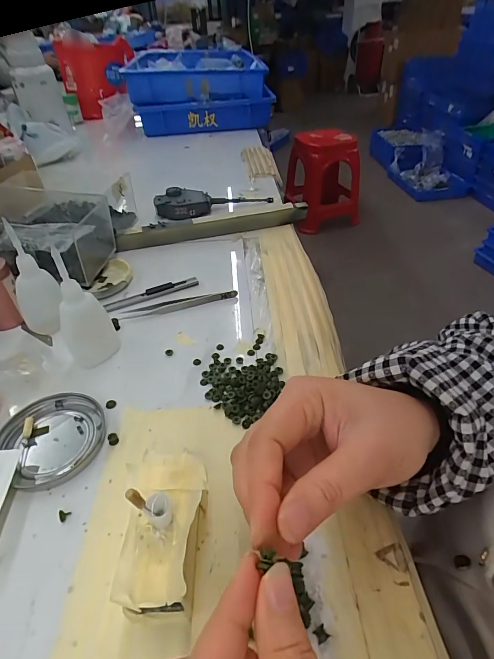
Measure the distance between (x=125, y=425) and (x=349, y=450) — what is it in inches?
7.39

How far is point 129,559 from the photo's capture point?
0.632 feet

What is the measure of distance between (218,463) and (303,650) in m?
0.15

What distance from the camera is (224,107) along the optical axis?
94.3cm

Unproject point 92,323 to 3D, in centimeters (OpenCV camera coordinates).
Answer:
(-13.8, -0.6, 33.2)

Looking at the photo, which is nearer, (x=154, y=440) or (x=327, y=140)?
(x=154, y=440)

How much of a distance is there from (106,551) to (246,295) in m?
0.28

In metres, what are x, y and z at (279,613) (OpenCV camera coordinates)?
(0.012, 0.102, 0.133)

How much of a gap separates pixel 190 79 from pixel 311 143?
1.14m

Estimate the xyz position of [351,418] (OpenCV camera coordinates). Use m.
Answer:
(0.053, 0.045, 0.188)

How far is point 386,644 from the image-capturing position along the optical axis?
0.19 metres

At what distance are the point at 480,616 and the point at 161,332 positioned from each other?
12.60 inches

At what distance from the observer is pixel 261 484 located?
6.22 inches

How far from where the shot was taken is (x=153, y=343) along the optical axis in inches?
14.34

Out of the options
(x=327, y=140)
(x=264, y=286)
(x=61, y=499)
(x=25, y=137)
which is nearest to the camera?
(x=61, y=499)

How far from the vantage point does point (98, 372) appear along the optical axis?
1.116 feet

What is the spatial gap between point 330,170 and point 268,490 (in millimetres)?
2092

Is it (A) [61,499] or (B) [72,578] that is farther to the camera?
(A) [61,499]

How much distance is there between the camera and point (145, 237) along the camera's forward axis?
506mm

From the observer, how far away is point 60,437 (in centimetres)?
28.8

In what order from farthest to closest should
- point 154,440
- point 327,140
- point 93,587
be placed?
point 327,140 → point 154,440 → point 93,587

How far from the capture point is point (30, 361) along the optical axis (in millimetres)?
330

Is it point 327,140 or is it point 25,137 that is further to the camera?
point 327,140
